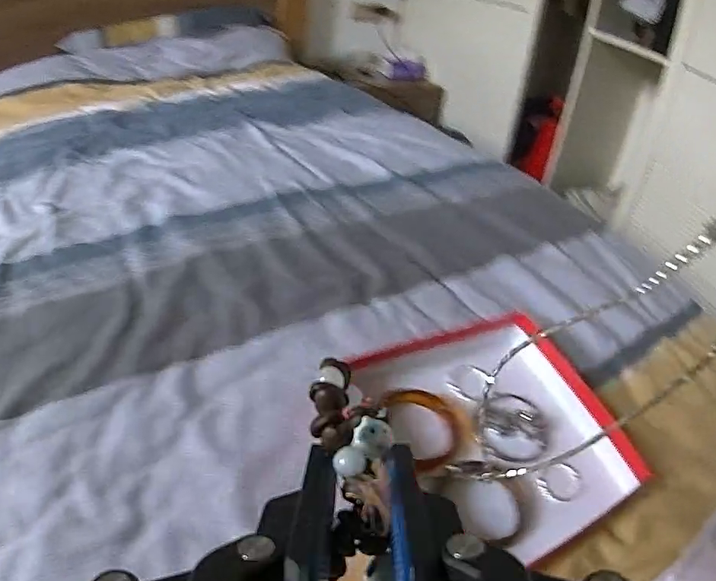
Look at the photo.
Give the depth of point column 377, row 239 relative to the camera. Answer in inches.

22.8

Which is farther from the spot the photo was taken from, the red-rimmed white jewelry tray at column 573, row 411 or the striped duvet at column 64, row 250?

striped duvet

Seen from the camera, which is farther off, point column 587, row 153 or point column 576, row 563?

point column 587, row 153

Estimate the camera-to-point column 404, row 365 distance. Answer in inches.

15.8

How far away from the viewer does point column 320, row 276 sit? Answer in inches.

19.9

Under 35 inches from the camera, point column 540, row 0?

no

